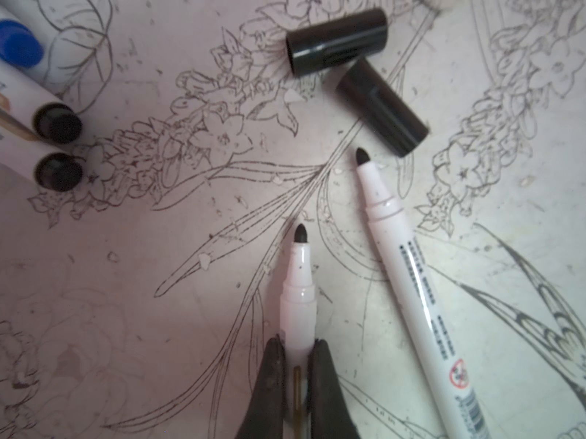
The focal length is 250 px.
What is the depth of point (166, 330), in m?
0.099
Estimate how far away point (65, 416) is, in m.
0.101
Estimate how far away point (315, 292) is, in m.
0.097
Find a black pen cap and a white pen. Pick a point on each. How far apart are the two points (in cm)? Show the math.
Black pen cap: at (325, 44), depth ≈ 8.4 cm
White pen: at (391, 231), depth ≈ 8.4 cm
Offset across the image ≈ 6.3 cm
Depth offset = 8.4 - 8.4 = 0.0 cm
Straight-line distance = √(offset across the image² + depth offset²) = √(6.3² + 0.0²) = 6.3 cm
